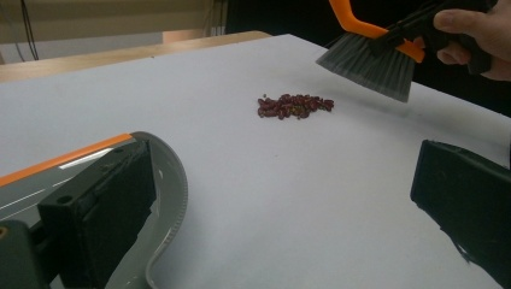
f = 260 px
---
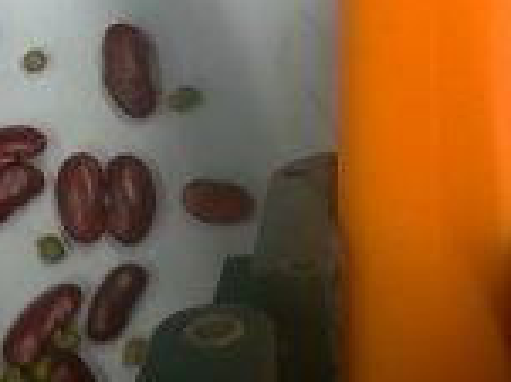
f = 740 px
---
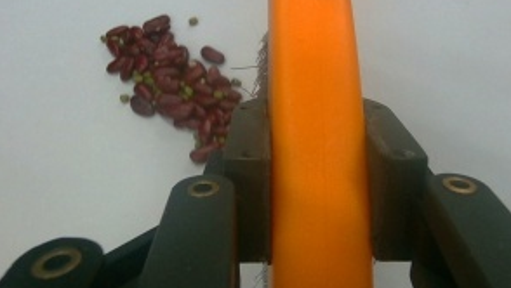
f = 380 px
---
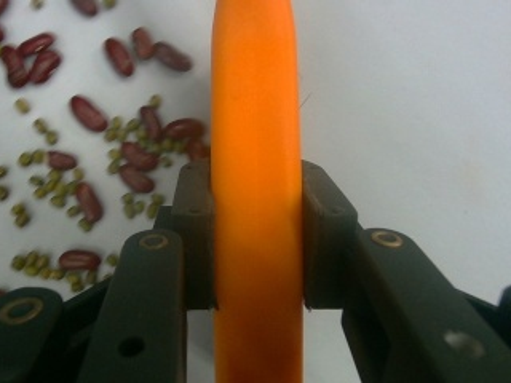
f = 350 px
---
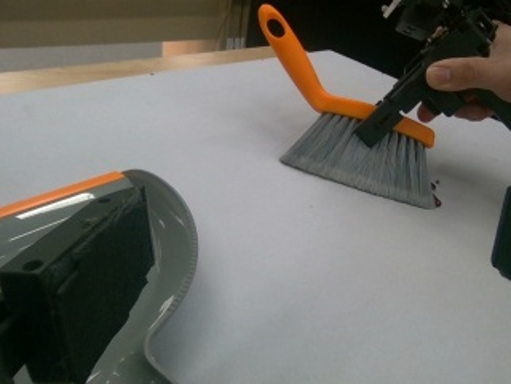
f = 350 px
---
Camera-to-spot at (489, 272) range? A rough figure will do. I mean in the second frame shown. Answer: 0.07m.
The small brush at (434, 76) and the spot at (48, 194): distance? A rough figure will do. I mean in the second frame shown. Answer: 0.09m.
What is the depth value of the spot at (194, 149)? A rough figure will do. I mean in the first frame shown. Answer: 0.26m.
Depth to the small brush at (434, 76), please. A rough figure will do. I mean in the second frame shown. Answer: 0.07m.
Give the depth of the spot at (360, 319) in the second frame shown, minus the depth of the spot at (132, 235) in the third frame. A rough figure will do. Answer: -0.12m.
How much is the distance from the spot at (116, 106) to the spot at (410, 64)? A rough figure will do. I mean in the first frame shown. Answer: 0.39m.
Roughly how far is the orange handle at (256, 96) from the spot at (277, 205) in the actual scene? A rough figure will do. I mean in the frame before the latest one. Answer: 0.02m.
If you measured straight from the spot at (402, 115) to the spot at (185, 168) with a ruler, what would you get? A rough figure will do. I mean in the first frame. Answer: 0.35m.
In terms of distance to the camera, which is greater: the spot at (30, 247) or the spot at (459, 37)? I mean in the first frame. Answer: The spot at (459, 37).
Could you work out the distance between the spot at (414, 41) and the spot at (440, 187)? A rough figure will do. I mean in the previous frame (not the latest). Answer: 0.07m.
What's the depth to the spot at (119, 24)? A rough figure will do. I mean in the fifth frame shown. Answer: 1.50m.
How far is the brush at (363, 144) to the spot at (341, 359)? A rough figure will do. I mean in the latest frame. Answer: 0.20m.
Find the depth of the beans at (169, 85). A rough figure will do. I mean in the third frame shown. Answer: 0.21m.
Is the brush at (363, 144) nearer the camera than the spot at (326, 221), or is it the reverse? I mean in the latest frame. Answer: The spot at (326, 221).
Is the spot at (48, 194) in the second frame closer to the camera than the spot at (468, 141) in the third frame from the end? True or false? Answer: True.
